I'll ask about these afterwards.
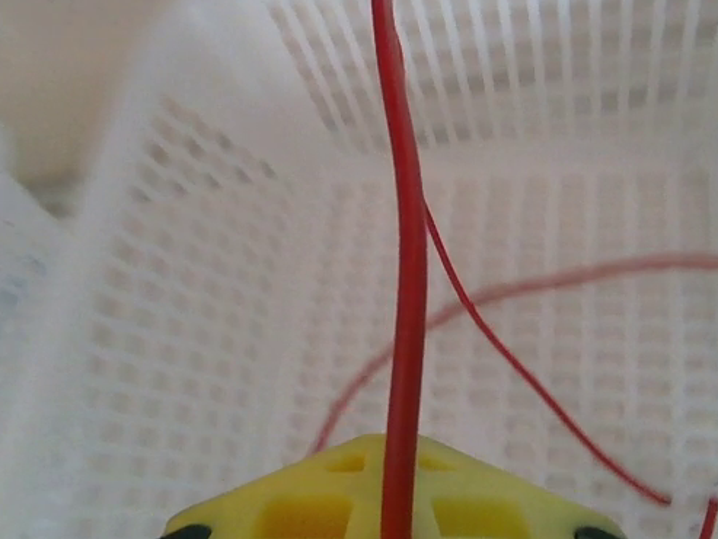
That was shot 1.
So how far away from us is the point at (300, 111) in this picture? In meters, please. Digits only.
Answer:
0.266
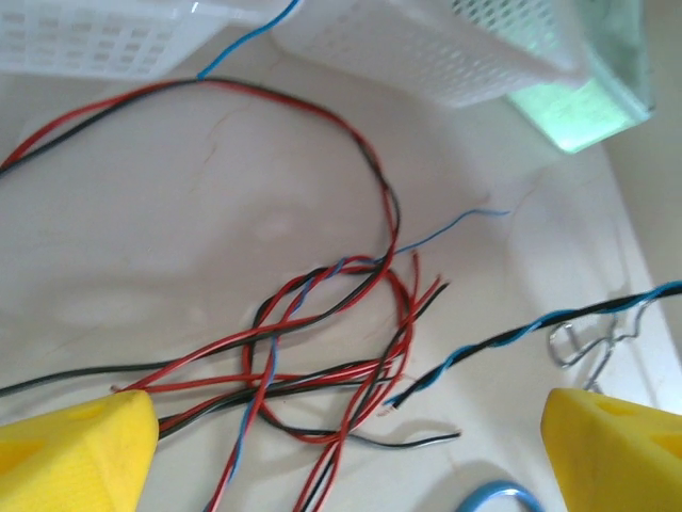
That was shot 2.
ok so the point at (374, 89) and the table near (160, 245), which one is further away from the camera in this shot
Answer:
point at (374, 89)
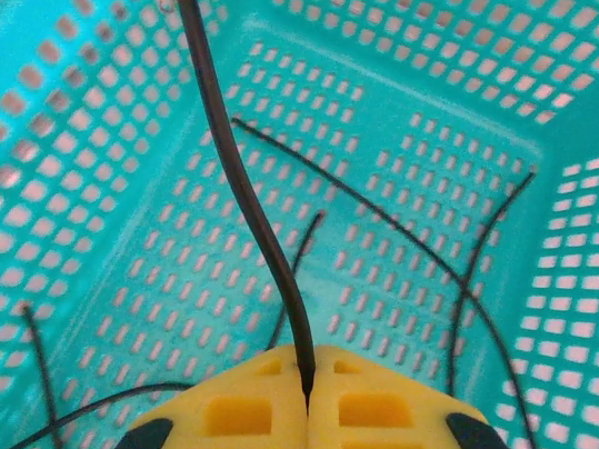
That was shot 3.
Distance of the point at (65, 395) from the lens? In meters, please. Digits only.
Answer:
0.198
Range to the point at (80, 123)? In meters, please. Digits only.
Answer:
0.165
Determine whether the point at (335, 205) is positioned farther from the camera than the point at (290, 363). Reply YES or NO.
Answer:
YES
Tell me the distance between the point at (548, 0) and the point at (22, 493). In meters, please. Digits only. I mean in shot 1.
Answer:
0.236
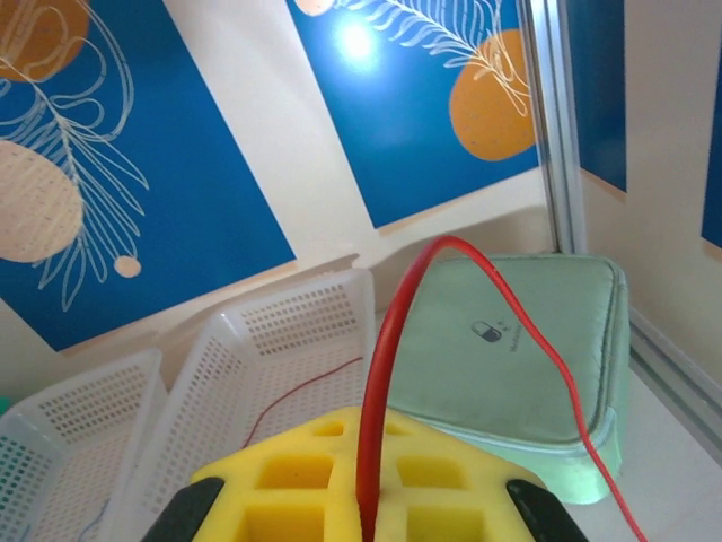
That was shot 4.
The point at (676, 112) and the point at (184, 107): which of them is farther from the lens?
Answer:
point at (184, 107)
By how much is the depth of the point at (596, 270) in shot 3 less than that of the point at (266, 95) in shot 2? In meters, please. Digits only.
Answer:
0.092
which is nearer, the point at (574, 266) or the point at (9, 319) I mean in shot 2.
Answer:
point at (9, 319)
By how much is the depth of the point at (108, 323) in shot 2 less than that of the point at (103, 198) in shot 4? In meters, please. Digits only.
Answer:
0.385
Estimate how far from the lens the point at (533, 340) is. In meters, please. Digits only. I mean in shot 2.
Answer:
0.371
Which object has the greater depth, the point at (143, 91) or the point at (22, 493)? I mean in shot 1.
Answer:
point at (143, 91)
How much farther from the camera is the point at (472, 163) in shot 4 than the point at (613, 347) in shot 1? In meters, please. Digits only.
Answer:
0.401
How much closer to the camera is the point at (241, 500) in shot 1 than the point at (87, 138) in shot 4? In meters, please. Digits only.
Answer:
0.468
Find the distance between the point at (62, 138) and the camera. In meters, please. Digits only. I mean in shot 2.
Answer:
0.201
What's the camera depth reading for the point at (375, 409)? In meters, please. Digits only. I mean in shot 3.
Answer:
0.074
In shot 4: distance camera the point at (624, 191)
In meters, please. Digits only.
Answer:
0.513
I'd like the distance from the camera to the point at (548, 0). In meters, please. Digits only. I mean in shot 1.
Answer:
0.195
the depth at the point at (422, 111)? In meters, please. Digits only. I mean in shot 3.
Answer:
0.241
